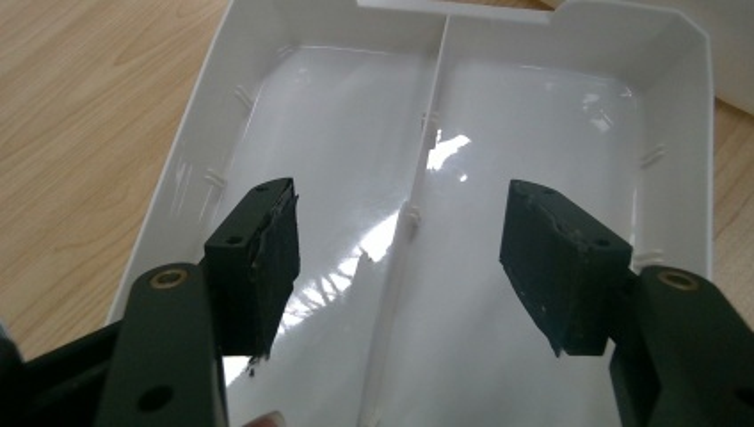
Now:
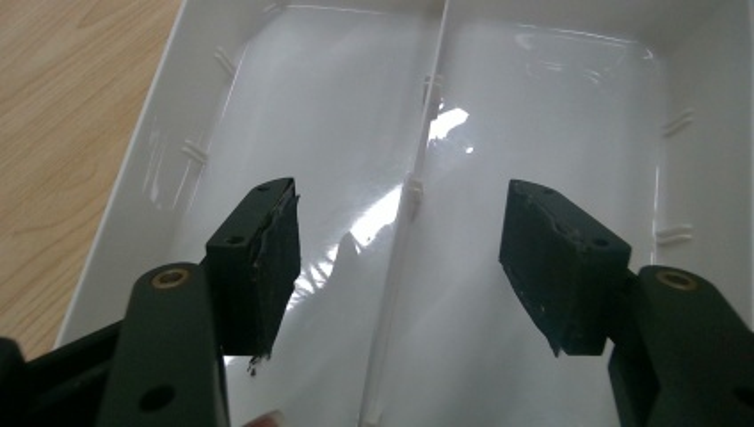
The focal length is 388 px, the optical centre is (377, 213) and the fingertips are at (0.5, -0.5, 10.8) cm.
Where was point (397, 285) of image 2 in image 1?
[396, 300]
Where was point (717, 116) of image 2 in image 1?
[684, 151]
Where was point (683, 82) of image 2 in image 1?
[657, 119]
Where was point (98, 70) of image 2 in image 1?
[131, 103]
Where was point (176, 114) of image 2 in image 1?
[201, 146]
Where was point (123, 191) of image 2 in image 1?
[156, 212]
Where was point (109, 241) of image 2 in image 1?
[142, 259]
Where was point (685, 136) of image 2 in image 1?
[659, 167]
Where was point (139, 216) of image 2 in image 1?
[168, 236]
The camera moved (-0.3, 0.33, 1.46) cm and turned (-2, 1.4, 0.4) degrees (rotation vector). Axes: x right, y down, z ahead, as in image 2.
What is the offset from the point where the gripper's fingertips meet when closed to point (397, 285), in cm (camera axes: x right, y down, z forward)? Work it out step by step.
In image 1: (396, 300)
Lens distortion: small
Corrected for the turn = (396, 300) rotated by (2, -1.4, -0.4) degrees = (387, 286)
Parallax in x = 387 - 397 = -10 px
Pixels from centre = 387 - 377 = 10 px
Depth = (focal length * move right - pixels from centre * move ahead) / parallax = (388 * (-0.3) - 10 * 1.46) / (-10) = (-116.4 - 14.6) / (-10) = -131 / (-10) = 13.1 cm
Right of the camera = (x - centre x) * depth / focal length = (397 - 377) * 13.1 / 388 = 0.7 cm
Down from the camera = (y - centre y) * depth / focal length = (285 - 213) * 13.1 / 388 = 2.4 cm
From the fingertips = (right, down, depth) - fingertips = (0.7, 2.4, 13.1) - (0.5, -0.5, 10.8) = (0.2, 2.9, 2.3) cm
If I closed now, would that point be between the fingertips? no
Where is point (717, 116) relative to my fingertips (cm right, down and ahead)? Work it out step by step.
In image 1: (684, 151)
Lens distortion: small
Corrected for the turn = (684, 151) rotated by (2, -1.4, -0.4) degrees = (670, 136)
Parallax in x = 670 - 717 = -47 px
Pixels from centre = 670 - 377 = 293 px
Depth = (focal length * move right - pixels from centre * move ahead) / parallax = (388 * (-0.3) - 293 * 1.46) / (-47) = (-116.4 - 427.78) / (-47) = -544.18 / (-47) = 11.6 cm
Right of the camera = (x - centre x) * depth / focal length = (717 - 377) * 11.6 / 388 = 10.2 cm
Down from the camera = (y - centre y) * depth / focal length = (116 - 213) * 11.6 / 388 = -2.9 cm
From the fingertips = (right, down, depth) - fingertips = (10.2, -2.9, 11.6) - (0.5, -0.5, 10.8) = (9.7, -2.4, 0.8) cm
If I closed now, would that point be between the fingertips? no
